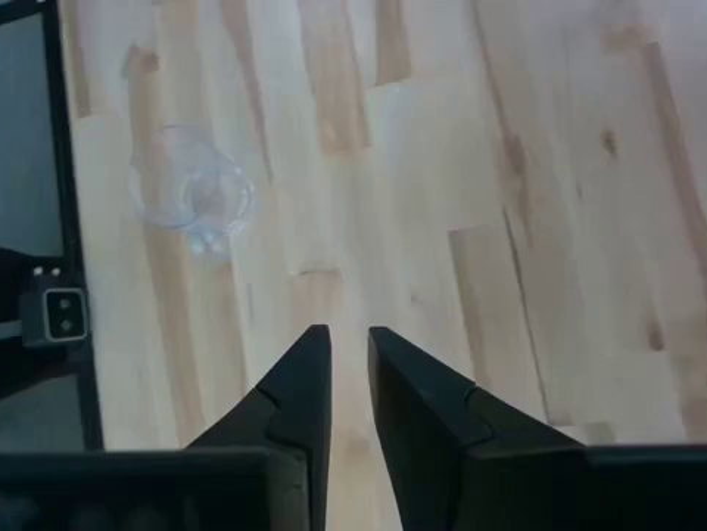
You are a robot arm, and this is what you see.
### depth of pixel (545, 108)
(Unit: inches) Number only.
14.9

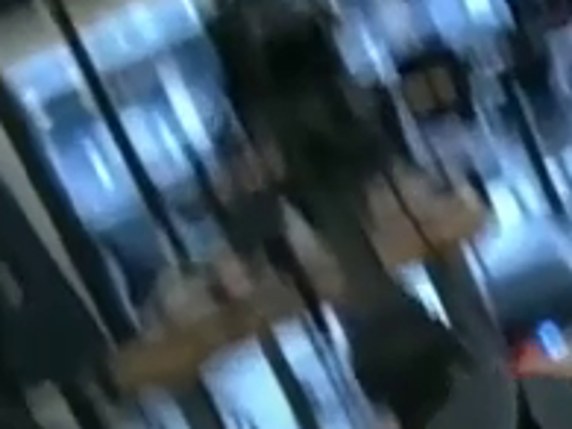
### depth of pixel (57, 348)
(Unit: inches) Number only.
82.5

